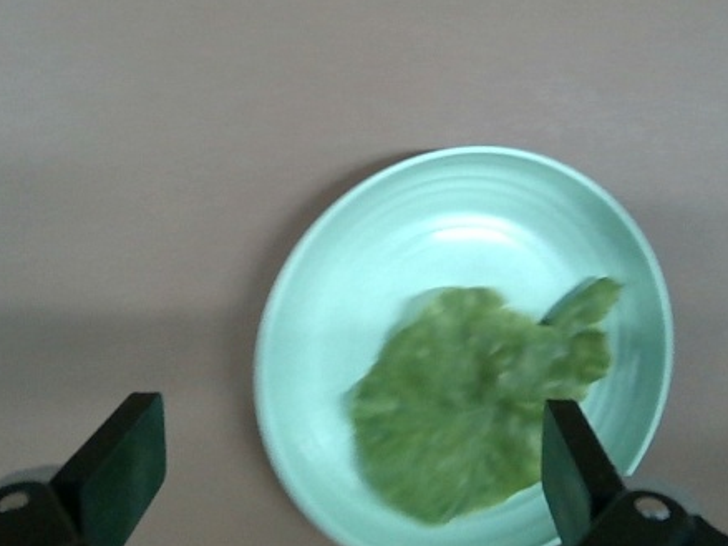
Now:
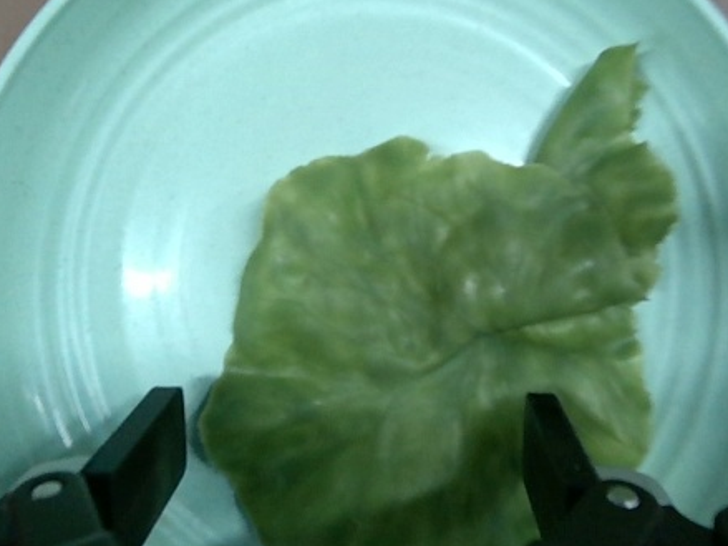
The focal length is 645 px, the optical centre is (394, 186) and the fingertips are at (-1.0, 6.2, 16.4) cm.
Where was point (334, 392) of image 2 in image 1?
[419, 406]
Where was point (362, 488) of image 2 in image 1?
[418, 453]
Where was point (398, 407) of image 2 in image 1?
[448, 422]
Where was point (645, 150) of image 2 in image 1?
[604, 338]
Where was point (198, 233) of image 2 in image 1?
[380, 305]
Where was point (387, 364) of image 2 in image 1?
[451, 400]
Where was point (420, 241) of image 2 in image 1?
[484, 347]
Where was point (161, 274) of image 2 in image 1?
[357, 320]
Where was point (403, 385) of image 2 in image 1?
[454, 412]
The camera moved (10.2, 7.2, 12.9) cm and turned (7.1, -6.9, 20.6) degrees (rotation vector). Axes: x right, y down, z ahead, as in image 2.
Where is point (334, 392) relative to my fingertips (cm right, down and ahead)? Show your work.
Match in image 1: (419, 406)
Lens distortion: small
Without the rotation = (419, 406) rotated by (-7.1, 6.9, -20.6) degrees = (596, 464)
Disparity in x = 596 - 334 = 262 px
Pixels from centre = 596 - 394 = 202 px
Depth = (focal length * move right - pixels from centre * move ahead) / disparity = (645 * 10.2 - 202 * 12.9) / 262 = (6579 - 2605.8) / 262 = 3973.2 / 262 = 15.2 cm
Right of the camera = (x - centre x) * depth / focal length = (334 - 394) * 15.2 / 645 = -1.4 cm
Down from the camera = (y - centre y) * depth / focal length = (392 - 186) * 15.2 / 645 = 4.9 cm
From the fingertips = (right, down, depth) - fingertips = (-1.4, 4.9, 15.2) - (-1.0, 6.2, 16.4) = (-0.4, -1.3, -1.2) cm
If I closed now, would that point be between the fingertips? maybe
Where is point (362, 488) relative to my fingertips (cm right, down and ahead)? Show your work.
Match in image 1: (418, 453)
Lens distortion: small
Without the rotation = (418, 453) rotated by (-7.1, 6.9, -20.6) degrees = (615, 515)
Disparity in x = 615 - 362 = 253 px
Pixels from centre = 615 - 394 = 221 px
Depth = (focal length * move right - pixels from centre * move ahead) / disparity = (645 * 10.2 - 221 * 12.9) / 253 = (6579 - 2850.9) / 253 = 3728.1 / 253 = 14.7 cm
Right of the camera = (x - centre x) * depth / focal length = (362 - 394) * 14.7 / 645 = -0.7 cm
Down from the camera = (y - centre y) * depth / focal length = (488 - 186) * 14.7 / 645 = 6.9 cm
From the fingertips = (right, down, depth) - fingertips = (-0.7, 6.9, 14.7) - (-1.0, 6.2, 16.4) = (0.3, 0.7, -1.7) cm
If I closed now, would that point be between the fingertips? yes
